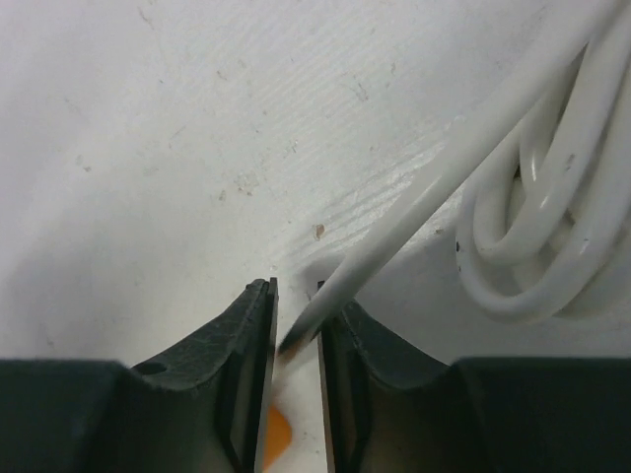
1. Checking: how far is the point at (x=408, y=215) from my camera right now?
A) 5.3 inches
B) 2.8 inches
A
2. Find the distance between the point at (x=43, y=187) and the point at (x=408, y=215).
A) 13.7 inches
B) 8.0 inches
B
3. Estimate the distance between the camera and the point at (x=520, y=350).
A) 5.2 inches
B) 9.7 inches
A
